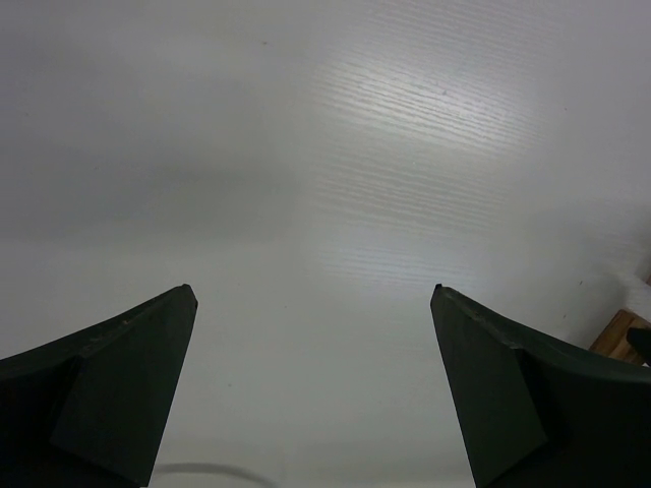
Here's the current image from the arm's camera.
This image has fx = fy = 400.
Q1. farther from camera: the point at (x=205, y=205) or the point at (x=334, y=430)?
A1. The point at (x=334, y=430).

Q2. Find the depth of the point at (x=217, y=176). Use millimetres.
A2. ~256 millimetres.

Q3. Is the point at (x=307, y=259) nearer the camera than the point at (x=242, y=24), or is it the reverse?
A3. The point at (x=242, y=24).

